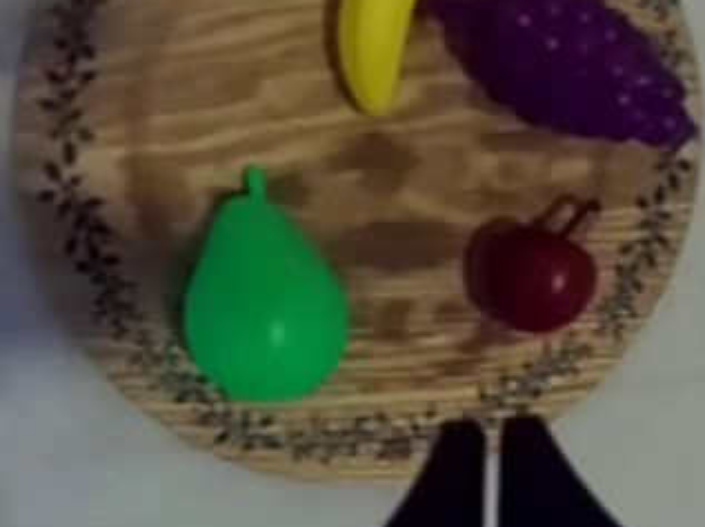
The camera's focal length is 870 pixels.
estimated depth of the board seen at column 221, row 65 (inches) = 14.4
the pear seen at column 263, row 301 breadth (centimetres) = 6.7
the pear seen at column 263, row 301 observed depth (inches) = 13.2
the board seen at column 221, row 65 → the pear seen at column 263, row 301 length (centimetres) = 11.4
